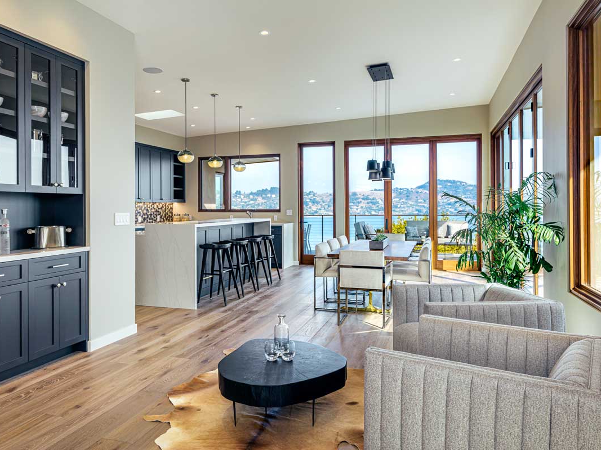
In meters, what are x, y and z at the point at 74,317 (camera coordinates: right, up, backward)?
(-1.95, -0.80, -3.46)

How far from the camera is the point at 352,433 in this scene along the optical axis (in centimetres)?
225

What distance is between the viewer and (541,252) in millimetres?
4222

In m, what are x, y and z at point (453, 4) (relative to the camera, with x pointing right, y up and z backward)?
(1.44, 2.07, -3.90)

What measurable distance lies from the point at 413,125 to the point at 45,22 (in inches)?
266

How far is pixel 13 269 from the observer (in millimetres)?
2941

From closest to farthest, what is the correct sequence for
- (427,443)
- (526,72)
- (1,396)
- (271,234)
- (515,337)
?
(427,443) < (515,337) < (1,396) < (526,72) < (271,234)

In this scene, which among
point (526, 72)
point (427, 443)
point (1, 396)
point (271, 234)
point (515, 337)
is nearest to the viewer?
point (427, 443)

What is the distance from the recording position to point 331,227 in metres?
8.99

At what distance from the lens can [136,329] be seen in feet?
13.7

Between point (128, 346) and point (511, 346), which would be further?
point (128, 346)

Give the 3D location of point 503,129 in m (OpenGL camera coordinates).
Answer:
(3.19, 1.50, -6.57)

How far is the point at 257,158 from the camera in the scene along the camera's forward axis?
944 cm

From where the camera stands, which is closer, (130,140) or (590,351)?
(590,351)

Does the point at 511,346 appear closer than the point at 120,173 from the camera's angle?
Yes

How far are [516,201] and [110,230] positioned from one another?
360 centimetres

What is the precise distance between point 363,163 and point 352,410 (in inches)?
269

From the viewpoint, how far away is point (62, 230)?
3.56 metres

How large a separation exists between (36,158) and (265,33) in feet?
8.52

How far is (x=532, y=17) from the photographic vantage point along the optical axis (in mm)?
4218

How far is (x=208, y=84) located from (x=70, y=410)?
4.80m

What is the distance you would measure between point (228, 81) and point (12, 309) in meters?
4.18

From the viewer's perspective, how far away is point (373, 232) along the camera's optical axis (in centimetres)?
822
